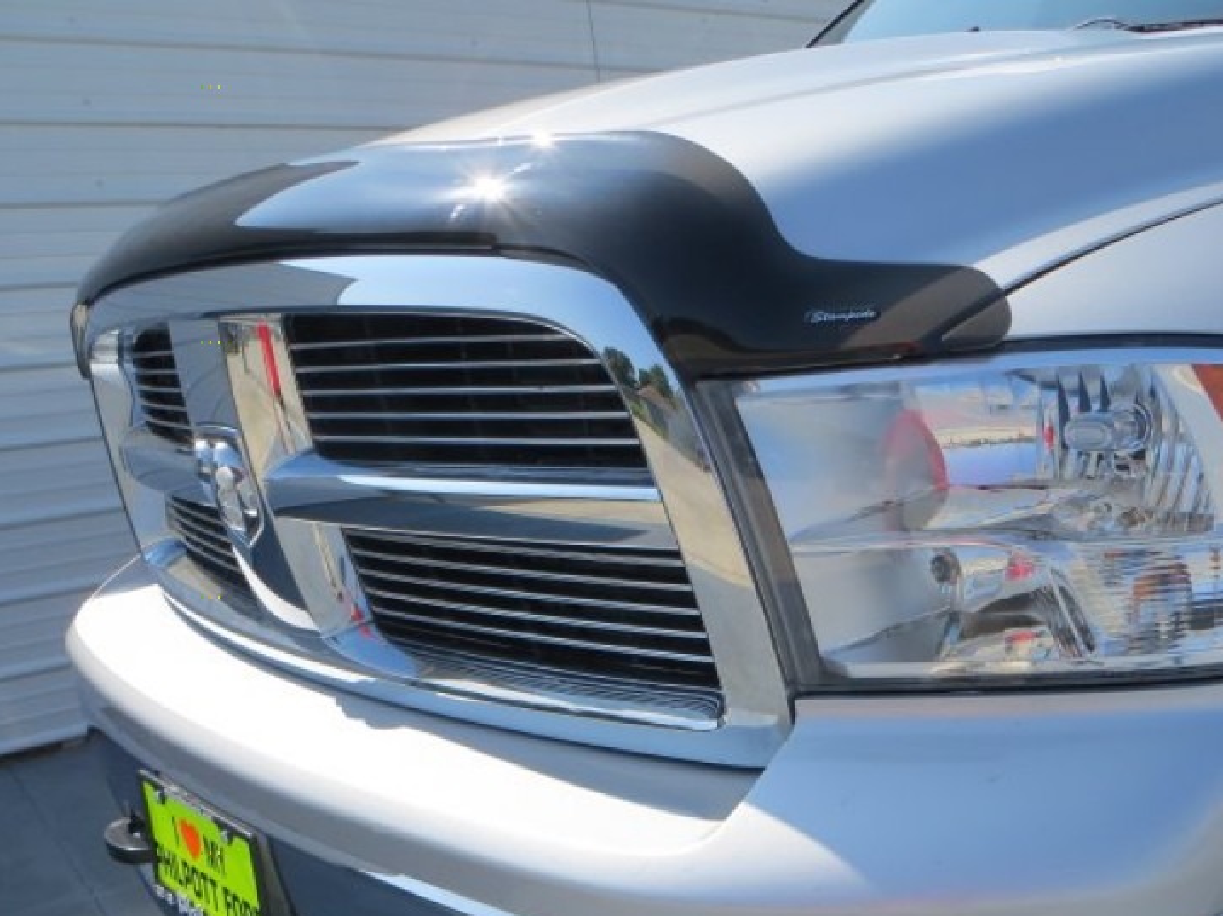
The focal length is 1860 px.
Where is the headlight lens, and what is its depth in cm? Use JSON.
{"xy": [1073, 516], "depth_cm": 139.3}
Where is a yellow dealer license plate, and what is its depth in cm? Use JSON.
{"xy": [210, 874], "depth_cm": 192.1}
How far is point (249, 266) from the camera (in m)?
1.758
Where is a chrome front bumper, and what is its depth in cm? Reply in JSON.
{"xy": [811, 882], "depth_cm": 133.9}
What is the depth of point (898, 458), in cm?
140.2
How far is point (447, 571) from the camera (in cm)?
177.1
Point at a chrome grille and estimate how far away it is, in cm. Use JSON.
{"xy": [443, 496], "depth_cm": 165.3}
